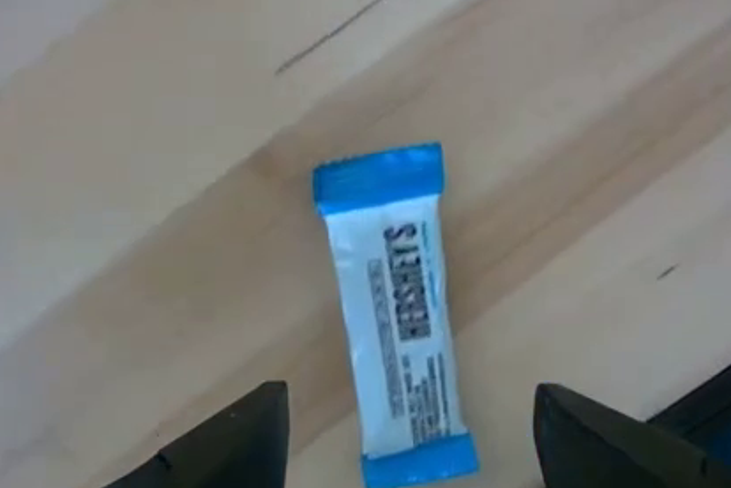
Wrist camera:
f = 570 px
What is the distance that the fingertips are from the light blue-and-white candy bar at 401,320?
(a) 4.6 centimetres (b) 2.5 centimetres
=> a
